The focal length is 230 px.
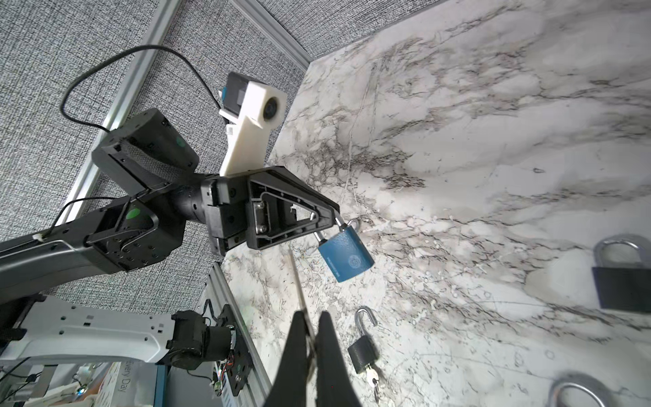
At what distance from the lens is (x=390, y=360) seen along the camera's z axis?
268 mm

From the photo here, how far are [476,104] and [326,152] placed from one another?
0.290 m

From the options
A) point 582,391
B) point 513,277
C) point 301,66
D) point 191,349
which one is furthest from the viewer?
point 301,66

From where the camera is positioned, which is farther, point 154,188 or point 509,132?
point 509,132

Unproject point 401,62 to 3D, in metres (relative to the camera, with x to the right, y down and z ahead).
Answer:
(0.164, -0.238, 0.435)

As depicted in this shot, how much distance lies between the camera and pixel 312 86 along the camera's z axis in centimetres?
69.2

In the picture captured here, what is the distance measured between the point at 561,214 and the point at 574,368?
0.115 metres

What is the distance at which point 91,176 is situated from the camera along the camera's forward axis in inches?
22.15

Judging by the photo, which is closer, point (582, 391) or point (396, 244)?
point (582, 391)

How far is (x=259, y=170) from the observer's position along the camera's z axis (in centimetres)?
21.7

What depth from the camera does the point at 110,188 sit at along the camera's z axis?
600 millimetres

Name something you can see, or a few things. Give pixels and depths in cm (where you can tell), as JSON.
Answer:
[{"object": "padlock", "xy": [347, 255], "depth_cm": 18.3}, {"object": "thin silver key", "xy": [297, 278]}]

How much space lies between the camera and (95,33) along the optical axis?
1.740 ft

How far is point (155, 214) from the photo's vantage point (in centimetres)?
24.4

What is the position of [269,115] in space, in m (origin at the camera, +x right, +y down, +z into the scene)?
(-0.042, -0.066, 0.202)

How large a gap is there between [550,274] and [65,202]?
2.947 feet

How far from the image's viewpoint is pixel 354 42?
1.964 ft

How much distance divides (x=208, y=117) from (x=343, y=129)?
0.453m
